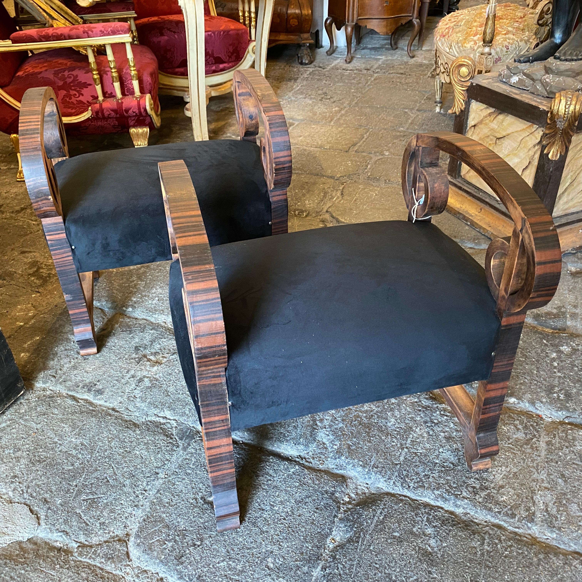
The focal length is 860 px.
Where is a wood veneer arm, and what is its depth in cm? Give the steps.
Location: (204, 334)
Opposite edges: (178, 163), (233, 527)
Span in pixels = √((233 - 178)² + (527 - 163)²) = 368 px
True span ≈ 56.1 cm
Depth = focal length × true span / span in pixels = 860 × 56.1 / 368 = 131.1 cm
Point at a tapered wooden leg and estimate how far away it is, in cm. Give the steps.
Location: (218, 446)
Opposite edges: (209, 369), (228, 529)
Span in pixels = √((228 - 209)² + (529 - 369)²) = 161 px
True span ≈ 26.0 cm
Depth = focal length × true span / span in pixels = 860 × 26.0 / 161 = 138.9 cm
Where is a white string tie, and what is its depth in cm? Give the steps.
Location: (416, 206)
Opposite edges: (413, 188), (419, 219)
Span in pixels = √((419 - 413)² + (219 - 188)²) = 32 px
True span ≈ 5.9 cm
Depth = focal length × true span / span in pixels = 860 × 5.9 / 32 = 158.6 cm
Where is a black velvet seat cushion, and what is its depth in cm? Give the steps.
Location: (344, 318)
Opposite edges: (176, 337), (493, 302)
Span in pixels = √((493 - 176)² + (337 - 302)²) = 319 px
True span ≈ 51.5 cm
Depth = focal length × true span / span in pixels = 860 × 51.5 / 319 = 138.8 cm
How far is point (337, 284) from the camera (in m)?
1.414
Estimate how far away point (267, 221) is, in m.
1.835
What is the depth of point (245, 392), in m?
1.344
